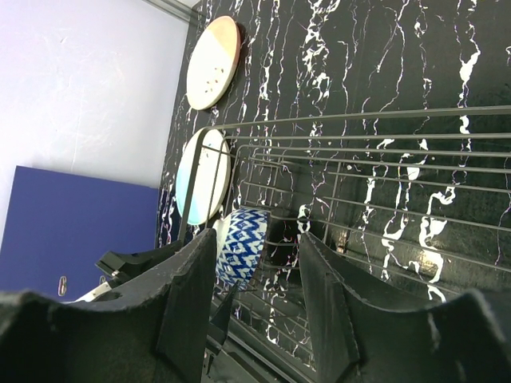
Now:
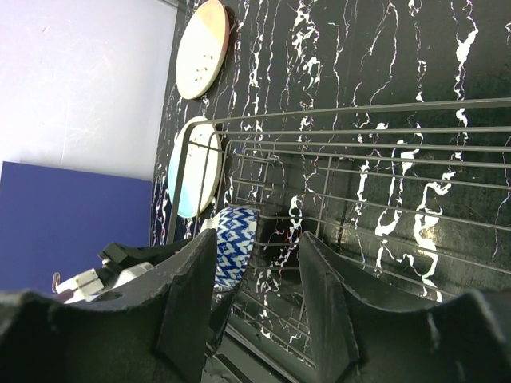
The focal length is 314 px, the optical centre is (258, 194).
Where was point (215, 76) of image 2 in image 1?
[225, 89]
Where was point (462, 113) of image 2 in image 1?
[466, 129]
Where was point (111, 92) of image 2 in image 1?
[122, 101]
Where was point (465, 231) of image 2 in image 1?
[469, 240]
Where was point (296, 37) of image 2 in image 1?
[306, 53]
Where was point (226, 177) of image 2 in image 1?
[234, 186]
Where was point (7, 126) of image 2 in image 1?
[22, 132]
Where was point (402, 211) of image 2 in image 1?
[409, 219]
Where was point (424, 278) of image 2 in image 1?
[429, 284]
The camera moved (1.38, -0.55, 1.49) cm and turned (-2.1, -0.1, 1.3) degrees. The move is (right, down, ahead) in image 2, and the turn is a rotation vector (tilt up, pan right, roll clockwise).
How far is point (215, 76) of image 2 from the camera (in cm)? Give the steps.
In image 1: (225, 89)
Lens distortion: small
Without the rotation = (225, 89) rotated by (2.1, 0.1, -1.3) degrees = (223, 77)
Shift in x = 223 − 215 = 8 px, too small to triangulate
Depth by eye ≈ 61.9 cm
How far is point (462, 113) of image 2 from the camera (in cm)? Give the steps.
In image 1: (466, 129)
Lens distortion: small
Without the rotation = (466, 129) rotated by (2.1, 0.1, -1.3) degrees = (467, 112)
Shift in x = 467 − 462 = 5 px, too small to triangulate
Depth by eye ≈ 27.5 cm
